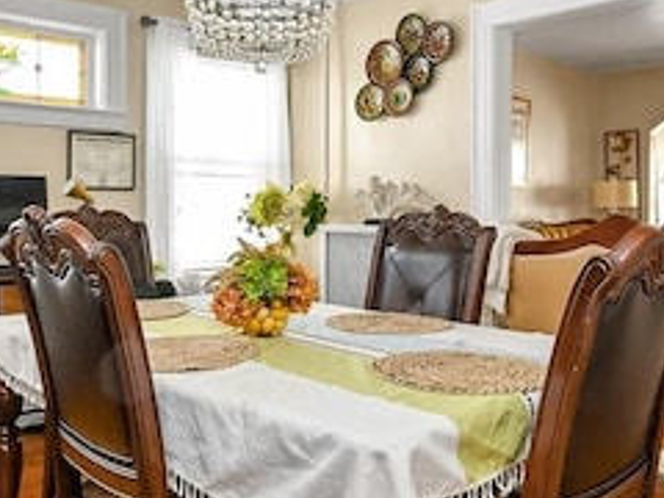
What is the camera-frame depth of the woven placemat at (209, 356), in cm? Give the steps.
Opposite edges: (148, 356), (258, 349)
Real size across the line of sight ≈ 27.5 cm
Size in pixels = √((258 − 148)² + (356 − 349)²) = 110 px
Focal length ≈ 730 px
Distance from the camera = focal length × real size ÷ size in pixels = 730 × 27.5 ÷ 110 = 182.5 cm
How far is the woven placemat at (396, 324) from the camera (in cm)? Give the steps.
Opposite edges: (325, 322), (450, 323)
Real size across the line of sight ≈ 38.7 cm
Size in pixels = √((450 − 325)² + (323 − 322)²) = 125 px
Distance from the camera = focal length × real size ÷ size in pixels = 730 × 38.7 ÷ 125 = 226.0 cm
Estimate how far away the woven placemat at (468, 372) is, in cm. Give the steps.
Opposite edges: (373, 365), (544, 375)
Real size across the line of sight ≈ 37.6 cm
Size in pixels = √((544 − 373)² + (375 − 365)²) = 171 px
Distance from the camera = focal length × real size ÷ size in pixels = 730 × 37.6 ÷ 171 = 160.5 cm
